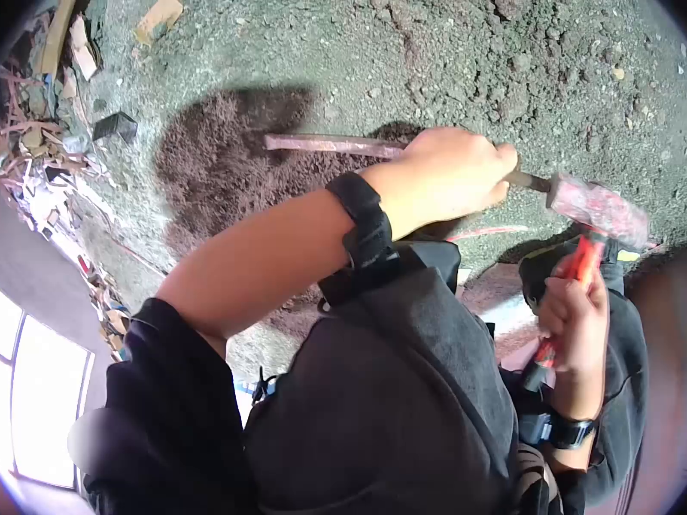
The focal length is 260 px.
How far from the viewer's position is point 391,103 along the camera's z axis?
0.791ft

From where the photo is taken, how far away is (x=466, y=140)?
0.567 feet

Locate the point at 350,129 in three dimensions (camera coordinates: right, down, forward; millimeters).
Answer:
(7, -146, 274)

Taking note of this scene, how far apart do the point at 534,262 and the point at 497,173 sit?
32.9 centimetres

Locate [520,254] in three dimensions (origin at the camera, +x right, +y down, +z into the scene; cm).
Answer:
(32.9, -0.7, 41.2)

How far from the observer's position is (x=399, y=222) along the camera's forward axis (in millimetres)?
177

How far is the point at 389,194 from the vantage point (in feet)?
0.55

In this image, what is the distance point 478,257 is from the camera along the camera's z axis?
0.46 meters

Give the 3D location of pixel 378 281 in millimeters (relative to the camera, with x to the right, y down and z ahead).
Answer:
(28, 19, 211)

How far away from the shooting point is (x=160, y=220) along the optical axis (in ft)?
1.43

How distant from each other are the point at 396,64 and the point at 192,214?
40.9 cm

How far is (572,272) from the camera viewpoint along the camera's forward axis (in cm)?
16.5

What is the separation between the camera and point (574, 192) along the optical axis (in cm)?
14.4

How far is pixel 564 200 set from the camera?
0.496ft
